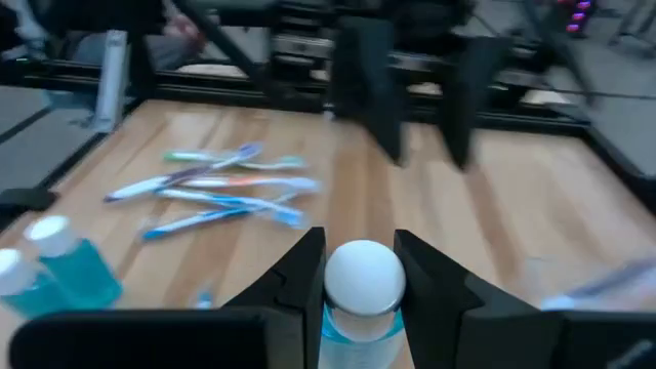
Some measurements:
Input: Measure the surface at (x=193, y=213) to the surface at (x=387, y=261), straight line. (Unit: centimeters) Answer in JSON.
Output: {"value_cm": 32.2}
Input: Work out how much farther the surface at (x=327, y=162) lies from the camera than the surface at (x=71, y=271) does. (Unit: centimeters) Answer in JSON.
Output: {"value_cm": 21.1}
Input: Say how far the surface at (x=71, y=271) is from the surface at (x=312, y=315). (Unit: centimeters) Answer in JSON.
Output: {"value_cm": 25.6}
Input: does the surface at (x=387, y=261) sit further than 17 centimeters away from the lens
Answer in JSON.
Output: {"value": false}
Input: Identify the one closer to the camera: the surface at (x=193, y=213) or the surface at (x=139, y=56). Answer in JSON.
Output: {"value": "surface at (x=193, y=213)"}
